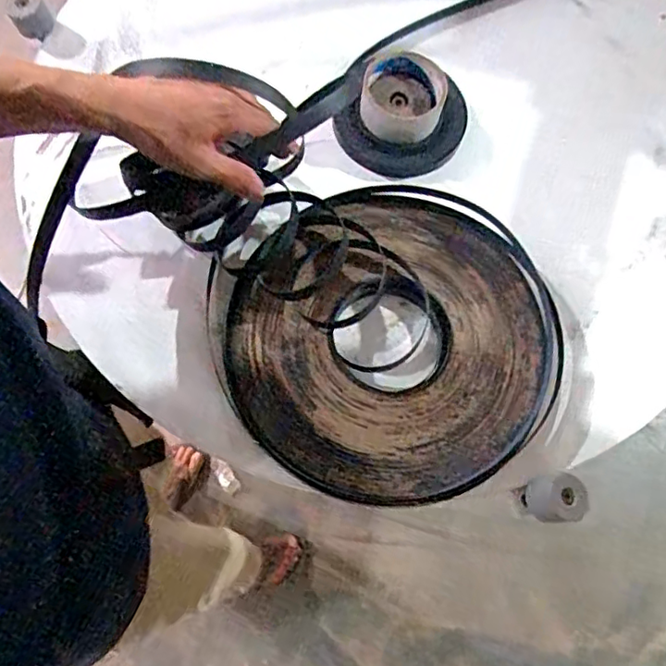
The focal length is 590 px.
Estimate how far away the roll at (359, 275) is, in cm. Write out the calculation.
Edge pixels: (212, 346), (562, 346)
True size: about 31.9 cm
Size in the image = 562 - 212 = 350 px
Depth = focal length * true size / size in the image = 590 * 31.9 / 350 = 53.8 cm
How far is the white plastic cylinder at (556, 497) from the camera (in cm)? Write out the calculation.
Edge pixels: (523, 495), (588, 495)
True size: about 5.5 cm
Size in the image = 588 - 523 = 65 px
Depth = focal length * true size / size in the image = 590 * 5.5 / 65 = 49.9 cm
